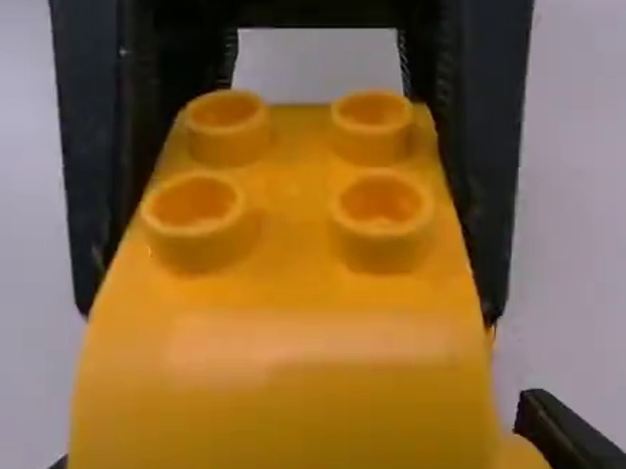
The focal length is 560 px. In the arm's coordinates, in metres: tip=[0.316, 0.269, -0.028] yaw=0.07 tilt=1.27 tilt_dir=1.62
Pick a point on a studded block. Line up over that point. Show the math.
Studded block: pixel (286, 428)
Going straight down, the gripper lands at: (348, 425)
Error right in the picture ≈ -0.008 m
Error up in the picture ≈ -0.024 m
Picture right, in the arm's axes = (cos(yaw), sin(yaw)) = (cos(0.07), sin(0.07)) = (0.998, 0.070)
Picture up, in the arm's axes = (-sin(yaw), cos(yaw)) = (-0.070, 0.998)
Move = error right * picture right + error up * picture up = -0.008 * (0.998, 0.070) + (-0.024) * (-0.070, 0.998) = (-0.006, -0.025) m
Goal = tip + move = (0.316, 0.269) + (-0.006, -0.025) = (0.310, 0.244) m
Distance to move = sqrt((-0.006)^2 + (-0.025)^2) = 0.026 m
Already lined up (within 0.02 m)? 0.026 >= 0.02, so no
